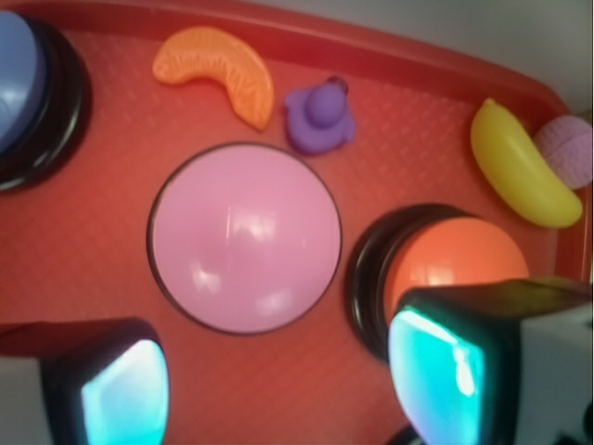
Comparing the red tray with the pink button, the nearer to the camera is the pink button.
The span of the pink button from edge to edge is 7.2 cm.
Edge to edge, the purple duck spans 2.9 cm.
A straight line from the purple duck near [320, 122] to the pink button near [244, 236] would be 6.2 cm long.
